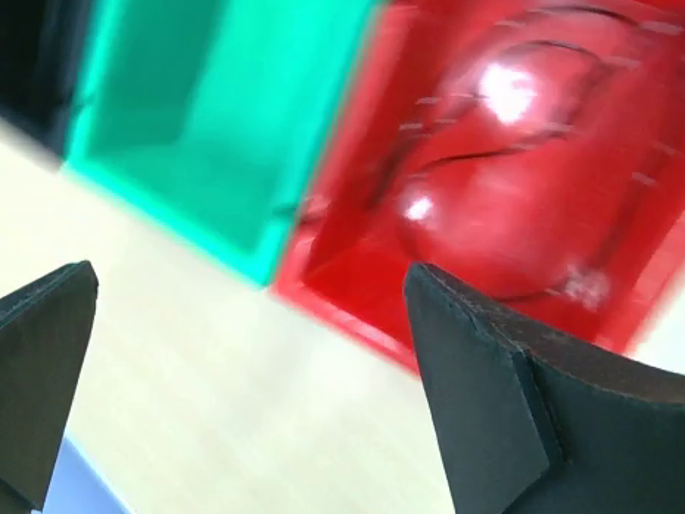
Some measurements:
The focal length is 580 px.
Input: Whether the red bin at [532, 130] is to the gripper's right.
Output: Yes
Input: Would the hand remain short of the red bin at [532, 130] following a 2.4 inches forward move along its axis?
Output: Yes
